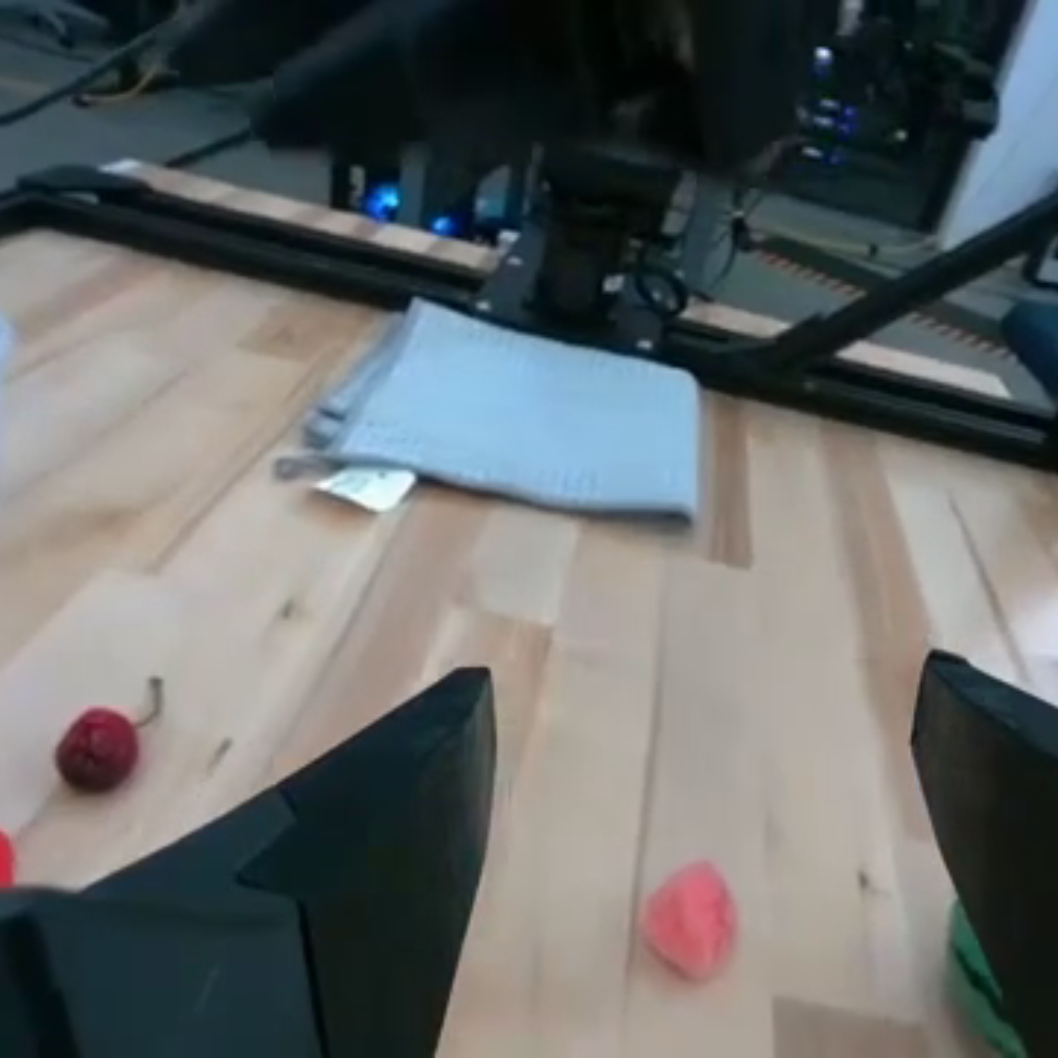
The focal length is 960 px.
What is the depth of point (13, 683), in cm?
31.0
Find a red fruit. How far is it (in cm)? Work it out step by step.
Location: (95, 753)
Edges: (96, 709), (96, 792)
Size in the image = 792 - 709 = 83 px
Physical size ~ 2.4 cm
Distance from the camera = focal length * physical size / size in the image = 960 * 2.4 / 83 = 27.8 cm
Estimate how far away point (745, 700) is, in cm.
38.6
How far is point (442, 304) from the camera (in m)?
0.63
